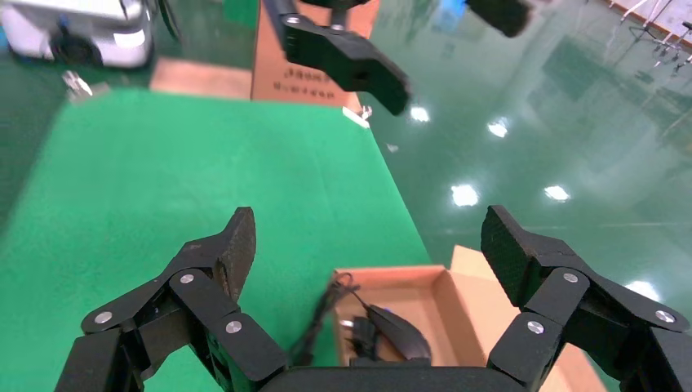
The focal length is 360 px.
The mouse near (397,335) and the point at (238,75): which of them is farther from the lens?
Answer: the point at (238,75)
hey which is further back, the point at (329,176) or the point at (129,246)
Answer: the point at (329,176)
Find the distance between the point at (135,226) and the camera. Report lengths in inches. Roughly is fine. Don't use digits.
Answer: twenty inches
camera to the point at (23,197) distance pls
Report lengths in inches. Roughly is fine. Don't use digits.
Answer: nineteen inches
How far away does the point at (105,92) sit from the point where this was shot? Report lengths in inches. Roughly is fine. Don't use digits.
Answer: twenty-seven inches
